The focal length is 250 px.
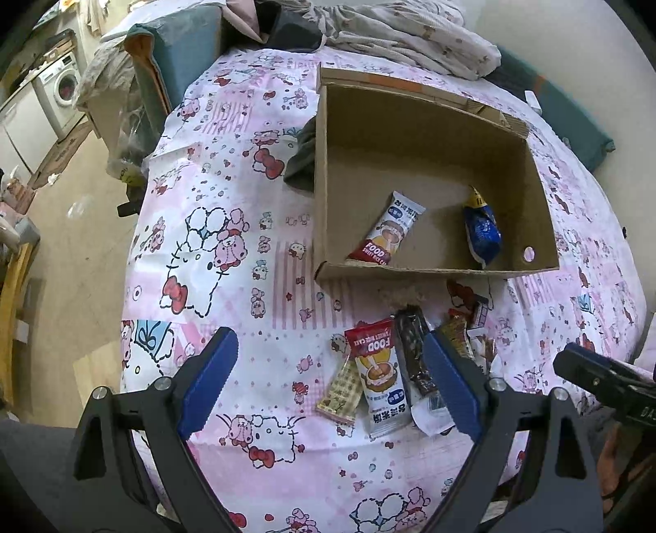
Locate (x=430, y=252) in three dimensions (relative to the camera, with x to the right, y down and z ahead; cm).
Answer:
(12.0, -1.2, 28.3)

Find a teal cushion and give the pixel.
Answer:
(180, 53)

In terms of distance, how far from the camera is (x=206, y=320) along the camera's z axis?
220mm

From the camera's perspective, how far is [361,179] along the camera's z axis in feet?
0.981

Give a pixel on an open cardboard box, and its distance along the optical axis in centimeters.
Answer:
(324, 171), 18.1 centimeters

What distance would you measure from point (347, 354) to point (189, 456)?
7.82 inches

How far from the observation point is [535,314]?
0.266 metres

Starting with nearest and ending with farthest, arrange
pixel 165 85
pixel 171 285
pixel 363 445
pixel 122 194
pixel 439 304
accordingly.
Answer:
pixel 363 445 → pixel 171 285 → pixel 439 304 → pixel 165 85 → pixel 122 194

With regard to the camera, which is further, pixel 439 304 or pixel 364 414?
pixel 439 304

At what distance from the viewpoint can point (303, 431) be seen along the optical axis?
0.187 metres

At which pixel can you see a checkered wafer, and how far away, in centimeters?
(340, 389), 20.5 centimeters

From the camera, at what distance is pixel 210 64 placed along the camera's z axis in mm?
499

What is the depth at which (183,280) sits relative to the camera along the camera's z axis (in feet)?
0.786

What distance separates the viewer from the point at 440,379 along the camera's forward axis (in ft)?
0.284

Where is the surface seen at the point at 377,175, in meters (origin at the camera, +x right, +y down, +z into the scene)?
(0.061, -0.111, 0.303)

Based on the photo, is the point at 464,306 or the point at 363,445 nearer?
the point at 363,445

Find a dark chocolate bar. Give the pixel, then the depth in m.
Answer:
(415,352), 0.218 m

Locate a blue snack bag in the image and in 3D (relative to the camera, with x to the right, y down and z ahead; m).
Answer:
[481,231], at (0.180, -0.037, 0.260)

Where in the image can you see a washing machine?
[61, 86]

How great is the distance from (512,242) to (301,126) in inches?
14.81

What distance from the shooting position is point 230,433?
175 mm

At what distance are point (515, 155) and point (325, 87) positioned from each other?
273 mm

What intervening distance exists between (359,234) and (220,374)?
221 mm
